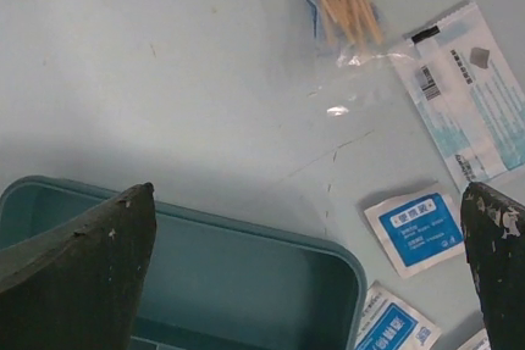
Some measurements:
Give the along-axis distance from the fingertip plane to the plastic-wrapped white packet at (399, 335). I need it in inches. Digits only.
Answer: 1.0
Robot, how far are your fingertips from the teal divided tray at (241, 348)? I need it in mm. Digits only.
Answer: 201
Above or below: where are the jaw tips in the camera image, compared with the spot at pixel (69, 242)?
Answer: above
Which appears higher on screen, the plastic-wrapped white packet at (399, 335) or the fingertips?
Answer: the fingertips
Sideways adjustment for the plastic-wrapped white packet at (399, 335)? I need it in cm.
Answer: right 5.4
